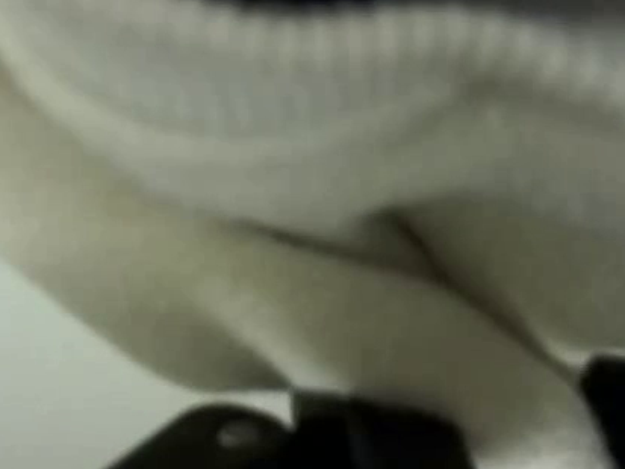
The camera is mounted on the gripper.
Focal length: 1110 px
The range from the camera to point 282,427 is 4.9 in.
The estimated depth of point 250,321 from the camera is 5.0 in.
The depth of point 197,105 is 4.2 in.
